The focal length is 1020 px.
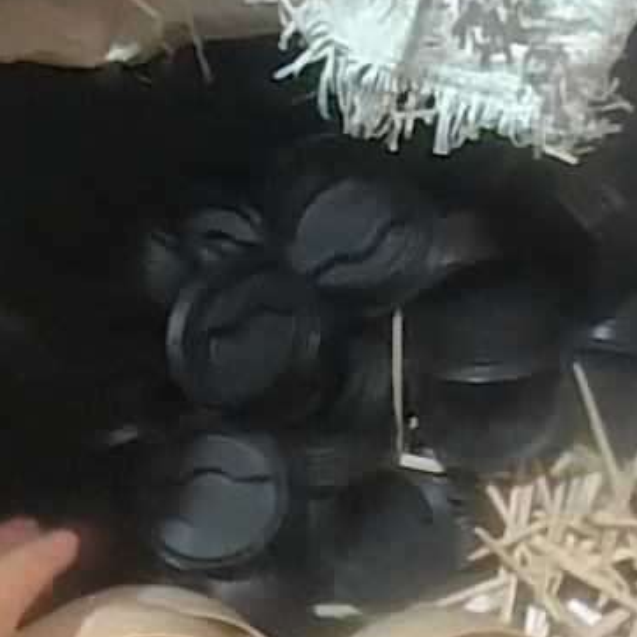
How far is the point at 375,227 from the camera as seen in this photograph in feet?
1.583

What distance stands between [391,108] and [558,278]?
159mm

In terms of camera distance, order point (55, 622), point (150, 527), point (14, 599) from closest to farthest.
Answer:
point (14, 599)
point (55, 622)
point (150, 527)

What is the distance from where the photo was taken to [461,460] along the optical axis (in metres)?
0.535

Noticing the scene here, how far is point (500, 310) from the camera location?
1.696 ft

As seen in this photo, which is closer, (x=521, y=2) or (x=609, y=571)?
(x=521, y=2)

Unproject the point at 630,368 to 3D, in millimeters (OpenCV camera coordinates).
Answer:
(163, 26, 548)

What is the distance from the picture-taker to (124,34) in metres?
0.444

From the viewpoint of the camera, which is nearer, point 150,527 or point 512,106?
point 512,106

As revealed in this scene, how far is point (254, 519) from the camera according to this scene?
1.619 ft

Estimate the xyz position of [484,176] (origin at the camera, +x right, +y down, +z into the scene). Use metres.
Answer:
(0.081, -0.069, 0.510)

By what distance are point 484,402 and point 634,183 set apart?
6.17 inches

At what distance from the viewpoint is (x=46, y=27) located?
1.453 ft

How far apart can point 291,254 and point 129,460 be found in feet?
0.415

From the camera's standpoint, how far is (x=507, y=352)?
0.517 m

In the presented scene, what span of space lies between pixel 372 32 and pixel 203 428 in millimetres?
196

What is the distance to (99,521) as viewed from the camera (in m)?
0.466

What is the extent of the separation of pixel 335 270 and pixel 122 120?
0.153 metres

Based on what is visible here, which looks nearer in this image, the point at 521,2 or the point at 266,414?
the point at 521,2

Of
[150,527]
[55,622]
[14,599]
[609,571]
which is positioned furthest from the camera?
[609,571]

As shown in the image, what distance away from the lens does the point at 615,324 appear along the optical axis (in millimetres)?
537

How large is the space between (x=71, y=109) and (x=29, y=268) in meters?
0.088

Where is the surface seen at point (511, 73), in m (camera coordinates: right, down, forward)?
(0.074, -0.095, 0.405)
